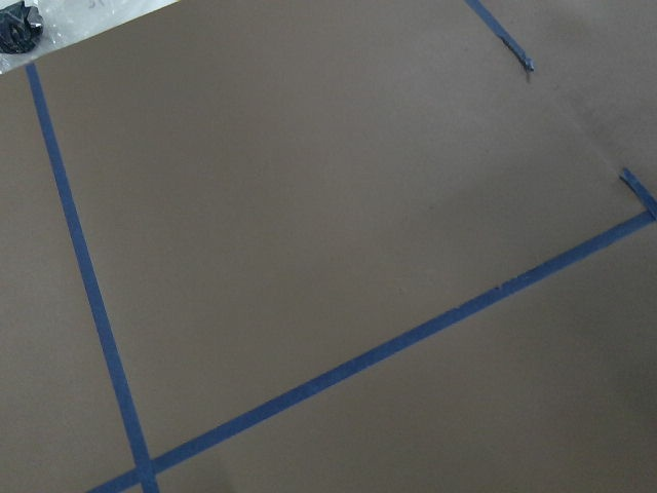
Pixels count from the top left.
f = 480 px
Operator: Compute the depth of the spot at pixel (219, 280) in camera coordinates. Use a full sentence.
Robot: The distance from the camera to the spot at pixel (219, 280) is 35.8 cm.
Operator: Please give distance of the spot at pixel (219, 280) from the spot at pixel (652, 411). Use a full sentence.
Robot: Taking depth into account, the spot at pixel (219, 280) and the spot at pixel (652, 411) are 30.4 cm apart.
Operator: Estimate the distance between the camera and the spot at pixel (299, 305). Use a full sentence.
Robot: Seen from the camera, the spot at pixel (299, 305) lies at a depth of 34.6 cm.
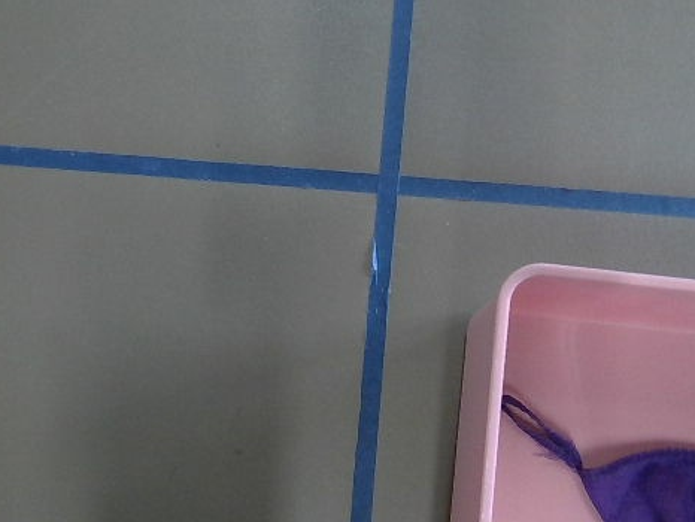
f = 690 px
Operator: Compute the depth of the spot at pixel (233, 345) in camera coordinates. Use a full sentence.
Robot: The distance from the camera to the spot at pixel (233, 345) is 33.9 cm.
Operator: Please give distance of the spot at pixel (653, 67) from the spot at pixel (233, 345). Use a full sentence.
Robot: Taking depth into account, the spot at pixel (653, 67) and the spot at pixel (233, 345) are 25.4 cm apart.
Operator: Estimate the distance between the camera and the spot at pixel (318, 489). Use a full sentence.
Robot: Seen from the camera, the spot at pixel (318, 489) lies at a depth of 33.2 cm.
